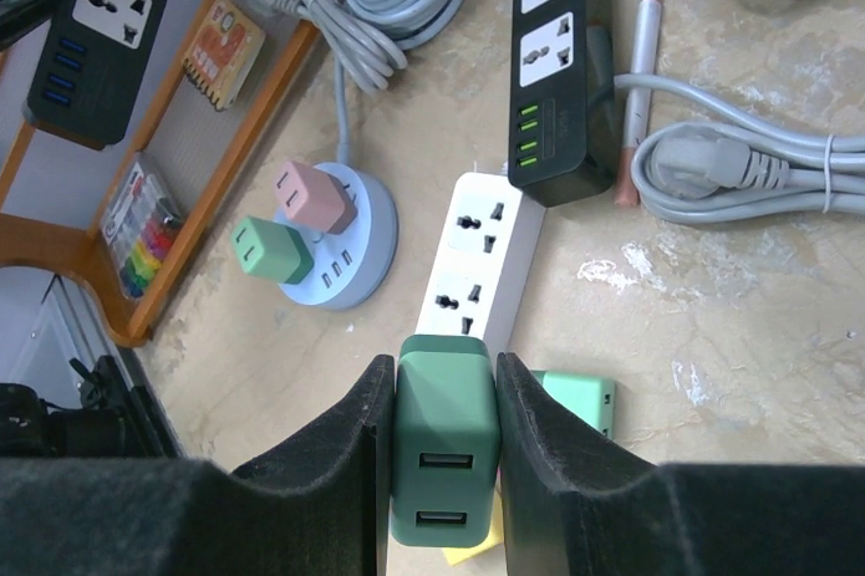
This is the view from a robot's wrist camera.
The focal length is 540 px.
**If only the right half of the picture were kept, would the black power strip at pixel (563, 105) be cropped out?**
No

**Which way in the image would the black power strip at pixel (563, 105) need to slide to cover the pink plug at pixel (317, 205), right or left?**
Left

